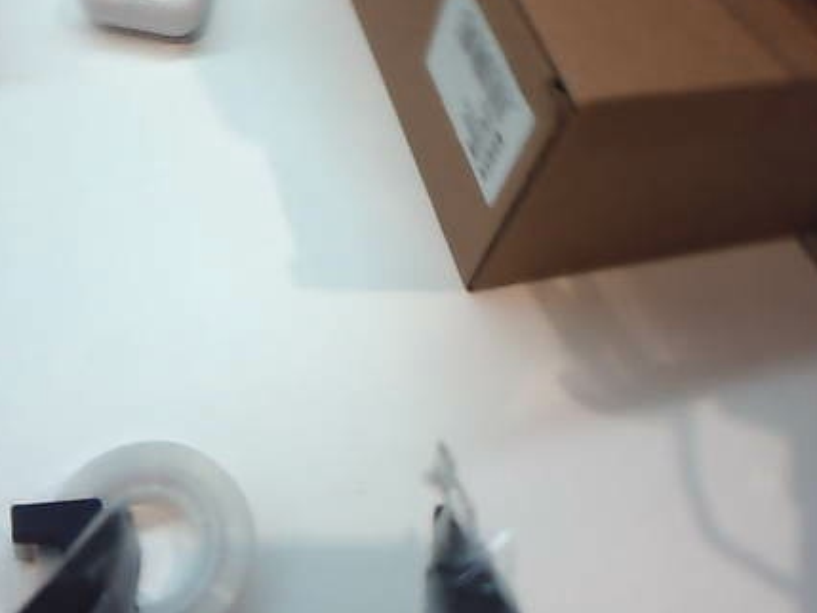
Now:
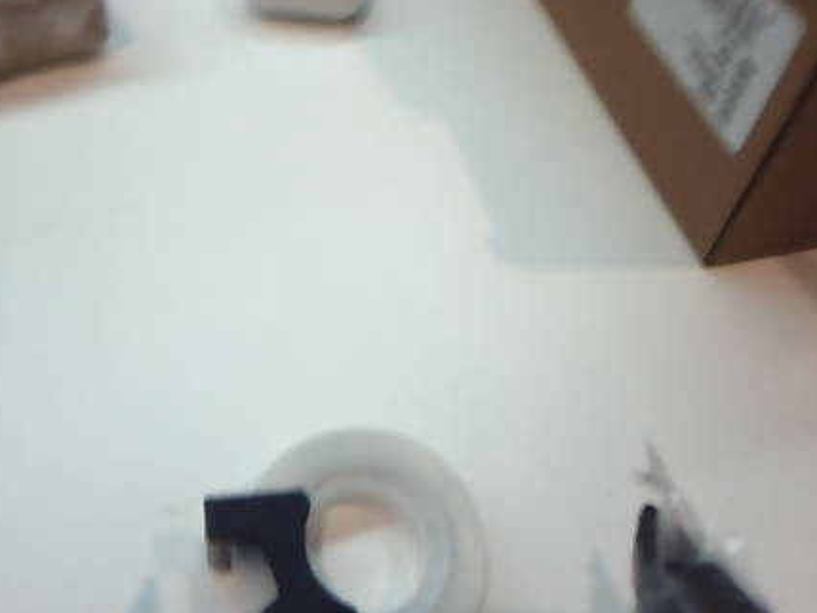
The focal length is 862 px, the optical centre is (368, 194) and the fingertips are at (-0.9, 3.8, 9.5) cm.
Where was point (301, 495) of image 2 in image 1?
[97, 500]
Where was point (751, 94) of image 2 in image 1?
[500, 161]
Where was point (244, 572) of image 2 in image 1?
[44, 563]
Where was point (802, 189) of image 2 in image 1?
[541, 236]
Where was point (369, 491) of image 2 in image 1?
[159, 495]
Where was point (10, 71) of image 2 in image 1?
out of view
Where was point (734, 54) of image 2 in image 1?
[490, 125]
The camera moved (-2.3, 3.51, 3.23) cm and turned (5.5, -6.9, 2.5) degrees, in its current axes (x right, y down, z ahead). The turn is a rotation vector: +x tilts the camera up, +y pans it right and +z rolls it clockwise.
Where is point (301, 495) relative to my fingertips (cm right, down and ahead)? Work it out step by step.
Same point in image 1: (97, 500)
Lens distortion: small
Without the rotation = (97, 500) rotated by (-5.5, 6.9, -2.5) degrees = (214, 596)
Shift in y = 596 - 495 = 101 px
Pixels from centre = 596 - 194 = 402 px
Depth = (focal length * move down - pixels from centre * move ahead) / shift = (862 * 3.51 - 402 * 3.23) / 101 = (3025.62 - 1298.46) / 101 = 1727.16 / 101 = 17.1 cm
Right of the camera = (x - centre x) * depth / focal length = (301 - 368) * 17.1 / 862 = -1.3 cm
Down from the camera = (y - centre y) * depth / focal length = (495 - 194) * 17.1 / 862 = 6.0 cm
Offset = (right, down, depth) - fingertips = (-1.3, 6.0, 17.1) - (-0.9, 3.8, 9.5) = (-0.4, 2.2, 7.6) cm
Is that point where the fingertips would close? no
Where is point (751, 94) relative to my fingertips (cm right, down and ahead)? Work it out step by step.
Same point in image 1: (500, 161)
Lens distortion: small
Without the rotation = (500, 161) rotated by (-5.5, 6.9, -2.5) degrees = (609, 236)
Shift in x = 609 - 751 = -142 px
Pixels from centre = 609 - 368 = 241 px
Depth = (focal length * move right - pixels from centre * move ahead) / shift = (862 * (-2.3) - 241 * 3.23) / (-142) = (-1982.6 - 778.43) / (-142) = -2761.03 / (-142) = 19.4 cm
Right of the camera = (x - centre x) * depth / focal length = (751 - 368) * 19.4 / 862 = 8.6 cm
Down from the camera = (y - centre y) * depth / focal length = (94 - 194) * 19.4 / 862 = -2.3 cm
Offset = (right, down, depth) - fingertips = (8.6, -2.3, 19.4) - (-0.9, 3.8, 9.5) = (9.5, -6.1, 9.9) cm
Is that point where the fingertips would close? no
